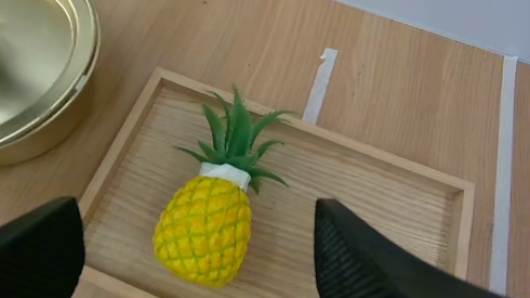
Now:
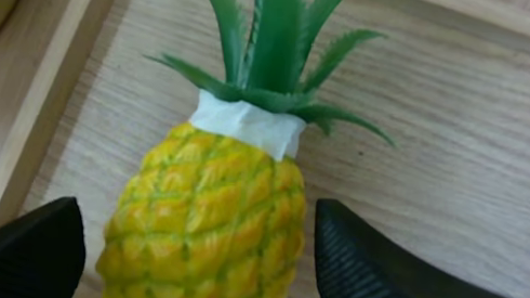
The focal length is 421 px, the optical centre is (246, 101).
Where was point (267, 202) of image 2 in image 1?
[237, 204]
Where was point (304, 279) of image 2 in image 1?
[247, 269]
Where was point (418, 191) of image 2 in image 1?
[302, 220]
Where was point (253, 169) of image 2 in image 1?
[231, 190]
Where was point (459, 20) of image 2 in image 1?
[315, 138]
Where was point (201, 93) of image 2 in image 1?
[203, 164]
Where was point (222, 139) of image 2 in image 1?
[218, 179]
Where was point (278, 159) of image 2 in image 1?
[241, 188]
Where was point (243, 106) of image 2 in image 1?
[226, 166]
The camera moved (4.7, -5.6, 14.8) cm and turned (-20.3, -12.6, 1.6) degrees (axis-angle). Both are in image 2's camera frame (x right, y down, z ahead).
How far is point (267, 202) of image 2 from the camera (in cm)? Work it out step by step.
Same point in image 1: (237, 204)
Lens distortion: small
Without the rotation = (237, 204) rotated by (20.3, 12.6, -1.6) degrees = (332, 51)
Parallax in y = 51 - 202 = -151 px
Pixels from centre = 51 - 101 = -50 px
Depth = (focal length * move down - pixels from centre * move ahead) / parallax = (421 * (-5.6) - (-50) * 14.8) / (-151) = (-2357.6 - (-740)) / (-151) = -1617.6 / (-151) = 10.7 cm
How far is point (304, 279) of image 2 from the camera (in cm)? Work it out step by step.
Same point in image 1: (247, 269)
Lens distortion: small
Without the rotation = (247, 269) rotated by (20.3, 12.6, -1.6) degrees = (341, 112)
Parallax in y = 112 - 279 = -167 px
Pixels from centre = 112 - 101 = 11 px
Depth = (focal length * move down - pixels from centre * move ahead) / parallax = (421 * (-5.6) - 11 * 14.8) / (-167) = (-2357.6 - 162.8) / (-167) = -2520.4 / (-167) = 15.1 cm
